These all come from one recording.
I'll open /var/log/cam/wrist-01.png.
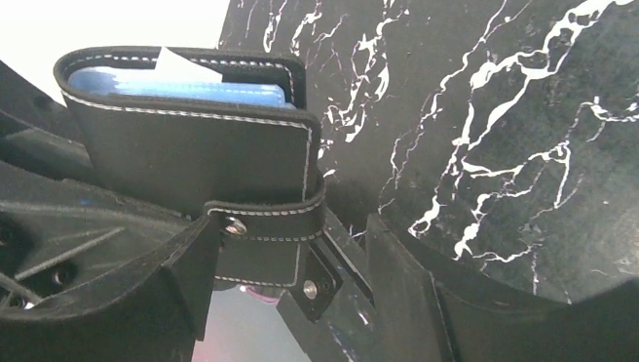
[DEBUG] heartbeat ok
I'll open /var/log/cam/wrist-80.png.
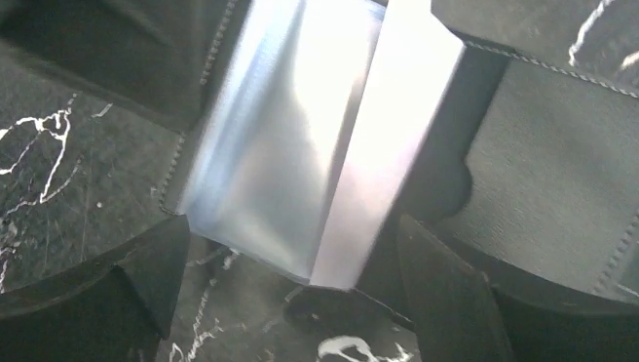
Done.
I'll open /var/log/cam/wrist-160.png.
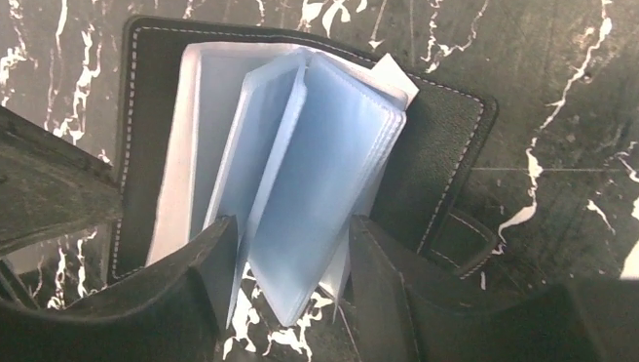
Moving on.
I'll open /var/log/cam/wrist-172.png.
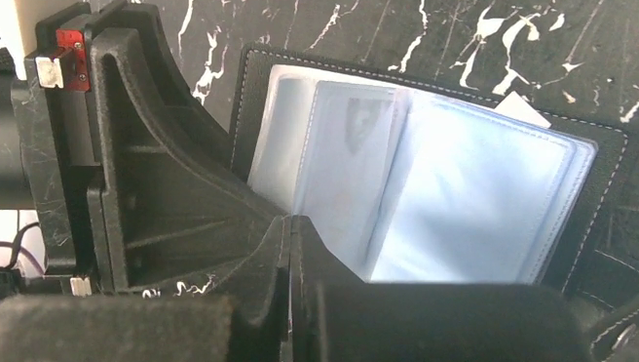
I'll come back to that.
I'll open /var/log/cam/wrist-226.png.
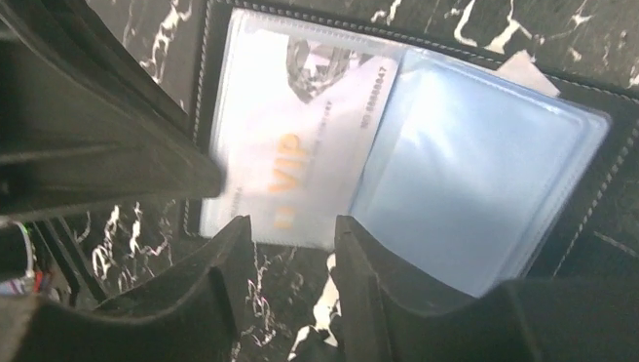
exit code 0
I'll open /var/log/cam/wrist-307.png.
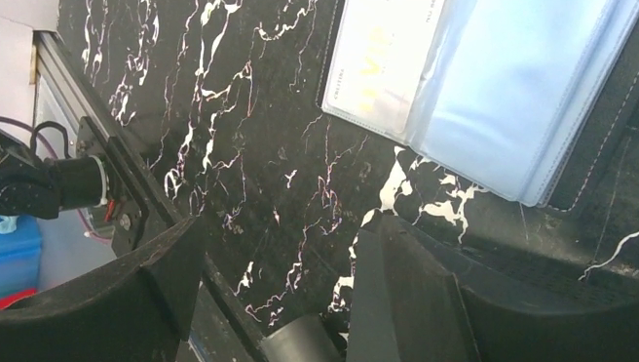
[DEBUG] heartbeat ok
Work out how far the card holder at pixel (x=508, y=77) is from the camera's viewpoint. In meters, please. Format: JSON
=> {"value_m": 0.184}
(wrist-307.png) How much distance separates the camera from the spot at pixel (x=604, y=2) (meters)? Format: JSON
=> {"value_m": 0.158}
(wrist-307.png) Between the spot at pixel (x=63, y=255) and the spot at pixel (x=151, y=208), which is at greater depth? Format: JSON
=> {"value": "spot at pixel (x=63, y=255)"}
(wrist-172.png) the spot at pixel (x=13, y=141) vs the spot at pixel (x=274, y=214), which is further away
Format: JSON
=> {"value": "spot at pixel (x=274, y=214)"}
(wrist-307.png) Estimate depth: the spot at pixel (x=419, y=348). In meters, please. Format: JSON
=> {"value_m": 0.106}
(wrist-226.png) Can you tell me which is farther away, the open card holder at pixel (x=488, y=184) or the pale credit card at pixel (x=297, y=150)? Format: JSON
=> {"value": "pale credit card"}
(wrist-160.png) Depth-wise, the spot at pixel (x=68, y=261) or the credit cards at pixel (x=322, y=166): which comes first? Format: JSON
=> {"value": "credit cards at pixel (x=322, y=166)"}
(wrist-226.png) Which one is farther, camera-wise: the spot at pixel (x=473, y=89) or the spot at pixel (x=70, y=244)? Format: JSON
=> {"value": "spot at pixel (x=70, y=244)"}
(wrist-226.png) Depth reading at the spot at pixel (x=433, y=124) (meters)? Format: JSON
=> {"value_m": 0.155}
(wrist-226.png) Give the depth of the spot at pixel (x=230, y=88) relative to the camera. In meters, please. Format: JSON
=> {"value_m": 0.154}
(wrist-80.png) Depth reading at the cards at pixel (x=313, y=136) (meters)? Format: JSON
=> {"value_m": 0.145}
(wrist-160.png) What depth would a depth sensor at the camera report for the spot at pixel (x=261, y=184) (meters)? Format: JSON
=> {"value_m": 0.149}
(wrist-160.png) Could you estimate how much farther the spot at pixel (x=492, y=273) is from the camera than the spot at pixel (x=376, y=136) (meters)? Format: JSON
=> {"value_m": 0.025}
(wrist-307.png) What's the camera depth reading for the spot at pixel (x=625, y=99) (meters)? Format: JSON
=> {"value_m": 0.169}
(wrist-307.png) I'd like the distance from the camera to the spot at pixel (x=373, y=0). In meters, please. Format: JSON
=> {"value_m": 0.225}
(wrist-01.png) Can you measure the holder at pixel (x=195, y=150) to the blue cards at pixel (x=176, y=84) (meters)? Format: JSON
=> {"value_m": 0.020}
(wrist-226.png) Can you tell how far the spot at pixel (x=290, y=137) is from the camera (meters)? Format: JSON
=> {"value_m": 0.165}
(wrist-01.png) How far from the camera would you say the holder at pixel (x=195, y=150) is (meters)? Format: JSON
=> {"value_m": 0.123}
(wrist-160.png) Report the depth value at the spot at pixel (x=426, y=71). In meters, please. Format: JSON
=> {"value_m": 0.155}
